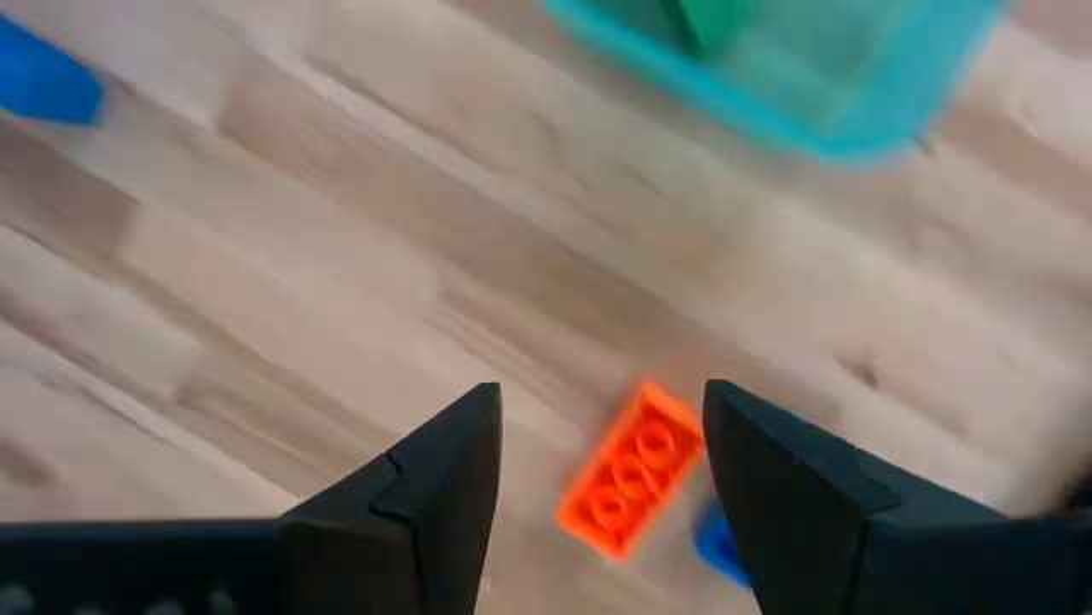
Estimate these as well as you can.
| breadth of the red block | 3.4 centimetres |
| the red block measured length | 6.8 centimetres |
| Euclidean distance the green bin at (x=802, y=62) to the red block at (x=632, y=470) | 16.8 centimetres |
